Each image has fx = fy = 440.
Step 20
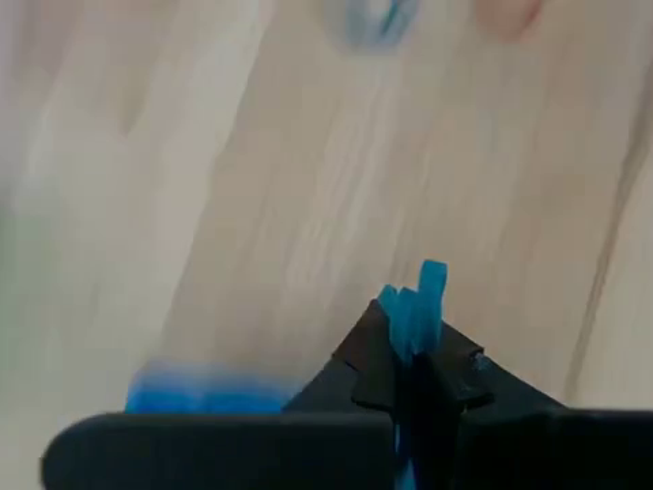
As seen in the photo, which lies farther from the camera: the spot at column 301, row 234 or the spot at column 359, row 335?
the spot at column 301, row 234
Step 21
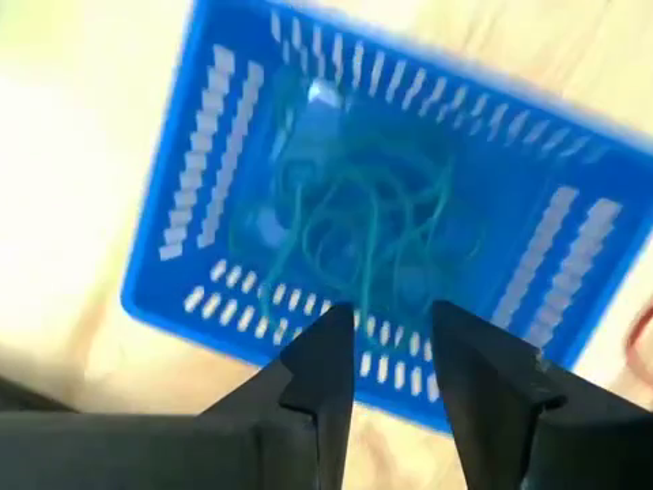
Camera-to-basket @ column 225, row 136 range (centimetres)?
16.6 cm
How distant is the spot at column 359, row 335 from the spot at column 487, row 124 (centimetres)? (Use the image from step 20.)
16.6 cm
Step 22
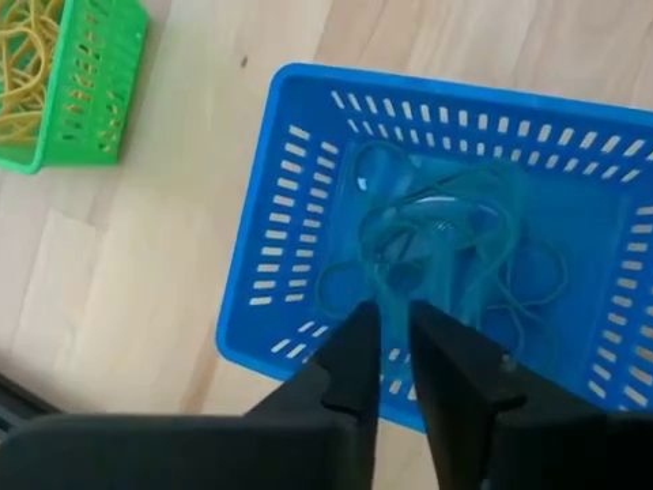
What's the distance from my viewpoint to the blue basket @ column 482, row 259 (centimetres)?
18.8 cm
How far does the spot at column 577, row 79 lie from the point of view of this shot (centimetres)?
18.0 cm
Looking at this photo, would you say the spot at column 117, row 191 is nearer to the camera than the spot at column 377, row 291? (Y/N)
N
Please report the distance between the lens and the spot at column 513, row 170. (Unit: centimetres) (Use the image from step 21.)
18.0 cm
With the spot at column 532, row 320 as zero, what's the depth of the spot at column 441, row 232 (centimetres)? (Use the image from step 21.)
2.7 cm
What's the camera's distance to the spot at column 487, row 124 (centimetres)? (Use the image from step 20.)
21.1 cm
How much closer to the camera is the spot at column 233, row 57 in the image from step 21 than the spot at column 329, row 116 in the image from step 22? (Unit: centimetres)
3.4 cm
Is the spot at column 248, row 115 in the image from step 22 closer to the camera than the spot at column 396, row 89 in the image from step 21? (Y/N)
N
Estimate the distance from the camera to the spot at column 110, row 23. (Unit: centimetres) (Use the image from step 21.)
18.5 cm
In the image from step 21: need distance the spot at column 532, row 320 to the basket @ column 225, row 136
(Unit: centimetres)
13.5 cm
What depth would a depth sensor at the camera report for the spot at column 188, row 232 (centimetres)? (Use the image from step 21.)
16.9 cm
